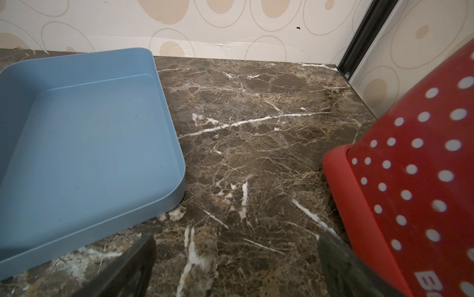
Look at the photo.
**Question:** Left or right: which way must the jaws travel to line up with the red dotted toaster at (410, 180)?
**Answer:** The red dotted toaster at (410, 180)? right.

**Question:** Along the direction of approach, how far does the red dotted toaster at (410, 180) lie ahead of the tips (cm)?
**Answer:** Approx. 3.1 centimetres.

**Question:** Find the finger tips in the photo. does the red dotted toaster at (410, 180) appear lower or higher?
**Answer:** In the photo, the red dotted toaster at (410, 180) appears higher than the finger tips.

